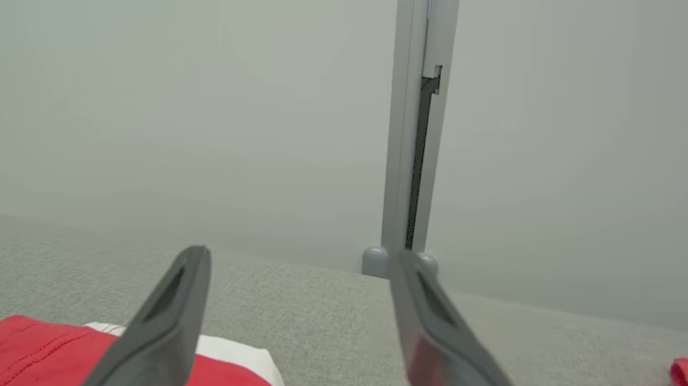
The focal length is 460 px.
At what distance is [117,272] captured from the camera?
385 millimetres

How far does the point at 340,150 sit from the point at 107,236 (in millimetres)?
328

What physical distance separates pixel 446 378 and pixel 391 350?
24.1 cm

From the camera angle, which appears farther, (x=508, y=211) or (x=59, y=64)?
(x=59, y=64)

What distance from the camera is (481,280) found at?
0.67 metres

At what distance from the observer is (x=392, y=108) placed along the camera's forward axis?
0.61 m

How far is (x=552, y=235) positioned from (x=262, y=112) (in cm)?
42.8

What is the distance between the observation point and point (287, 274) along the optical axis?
1.339 feet

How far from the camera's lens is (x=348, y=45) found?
60.0 centimetres

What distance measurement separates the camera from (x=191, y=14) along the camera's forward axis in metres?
0.65

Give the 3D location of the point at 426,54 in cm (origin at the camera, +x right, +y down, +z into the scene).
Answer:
(9.8, -16.8, 58.6)

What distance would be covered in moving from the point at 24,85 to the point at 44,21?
0.14m

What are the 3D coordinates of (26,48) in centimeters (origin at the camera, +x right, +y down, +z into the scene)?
(-53.7, -24.8, 75.1)

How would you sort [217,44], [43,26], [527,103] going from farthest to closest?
1. [43,26]
2. [217,44]
3. [527,103]

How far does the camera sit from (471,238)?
0.65 m

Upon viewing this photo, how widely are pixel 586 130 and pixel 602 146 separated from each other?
27 mm

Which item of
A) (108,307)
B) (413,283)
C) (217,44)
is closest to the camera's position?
(413,283)

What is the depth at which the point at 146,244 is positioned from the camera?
45.0 centimetres

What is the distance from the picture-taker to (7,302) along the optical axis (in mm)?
328

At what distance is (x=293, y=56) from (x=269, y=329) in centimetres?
41.6

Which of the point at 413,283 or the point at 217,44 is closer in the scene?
the point at 413,283

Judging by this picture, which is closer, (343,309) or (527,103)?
(343,309)

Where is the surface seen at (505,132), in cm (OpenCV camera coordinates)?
(19.5, -7.4, 58.7)
